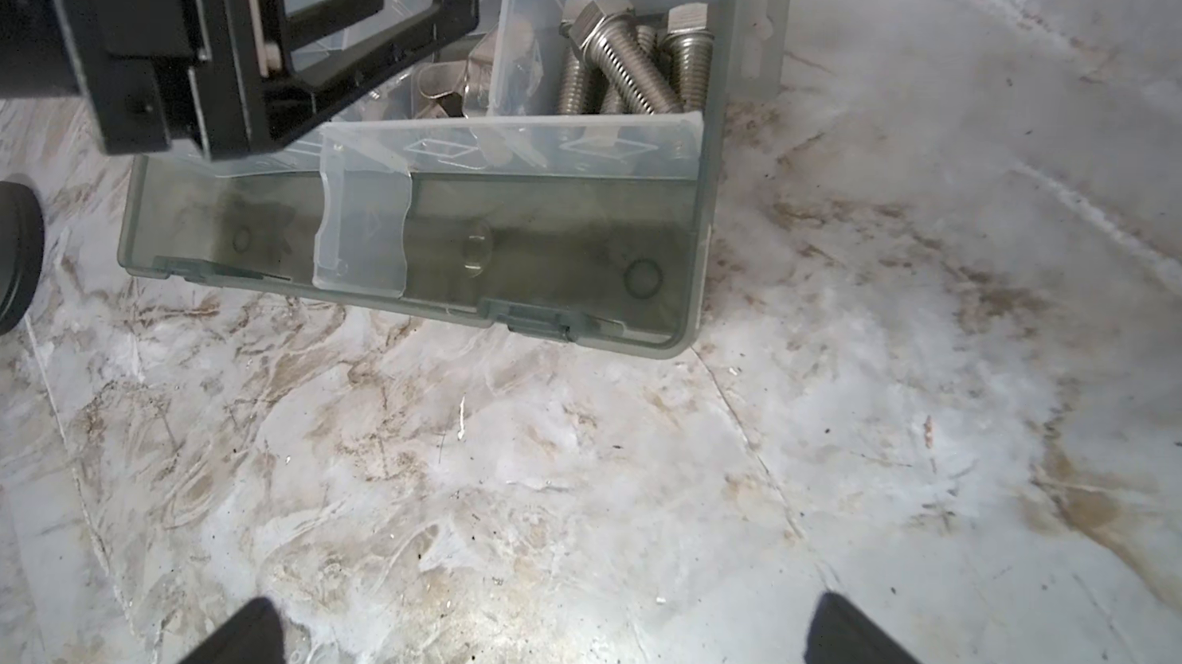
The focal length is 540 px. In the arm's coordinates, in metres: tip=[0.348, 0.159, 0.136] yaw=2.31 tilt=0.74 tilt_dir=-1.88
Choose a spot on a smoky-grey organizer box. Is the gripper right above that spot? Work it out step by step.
Smoky-grey organizer box: pixel (518, 217)
Going straight down, the gripper lands at: (678, 512)
Error right in the picture ≈ -0.067 m
Error up in the picture ≈ 0.115 m
Picture right, in the arm's axes = (cos(yaw), sin(yaw)) = (cos(2.31), sin(2.31)) = (-0.674, 0.739)
Picture up, in the arm's axes = (-sin(yaw), cos(yaw)) = (-0.739, -0.674)
Move = error right × picture right + error up × picture up = -0.067 × (-0.674, 0.739) + 0.115 × (-0.739, -0.674) = (-0.040, -0.127) m
New position = tip + move = (0.348, 0.159) + (-0.040, -0.127) = (0.308, 0.032) m
Length of the move = √((-0.040)² + (-0.127)²) = 0.133 m
Lined up (within 0.02 m)? 0.133 ≥ 0.02, so no
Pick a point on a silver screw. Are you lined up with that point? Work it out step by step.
Silver screw: pixel (602, 32)
Going straight down, the gripper lands at: (678, 512)
Error right in the picture ≈ -0.014 m
Error up in the picture ≈ 0.160 m
Picture right, in the arm's axes = (cos(yaw), sin(yaw)) = (cos(2.31), sin(2.31)) = (-0.674, 0.739)
Picture up, in the arm's axes = (-sin(yaw), cos(yaw)) = (-0.739, -0.674)
Move = error right × picture right + error up × picture up = -0.014 × (-0.674, 0.739) + 0.160 × (-0.739, -0.674) = (-0.109, -0.118) m
New position = tip + move = (0.348, 0.159) + (-0.109, -0.118) = (0.239, 0.041) m
Length of the move = √((-0.109)² + (-0.118)²) = 0.161 m
Lined up (within 0.02 m)? 0.161 ≥ 0.02, so no
